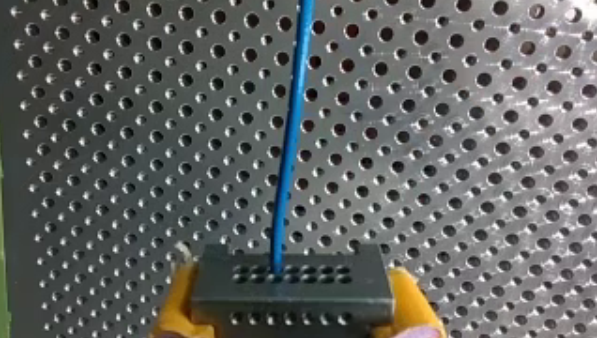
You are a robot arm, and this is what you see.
So how far away from us is the point at (36, 196) in this picture? Answer in m. Reply in plain English. That's 0.403m.
So how far away from us is the point at (55, 271) in this picture? Answer in m. Reply in plain English. That's 0.427m.
So how far away from us is the point at (372, 30) in this picture? Answer in m. Reply in plain English. That's 0.339m.
So how far away from us is the point at (397, 4) in this picture? Answer in m. Reply in plain English. That's 0.332m.
So how far away from us is the point at (331, 184) in this picture? Answer in m. Reply in plain English. That's 0.381m.
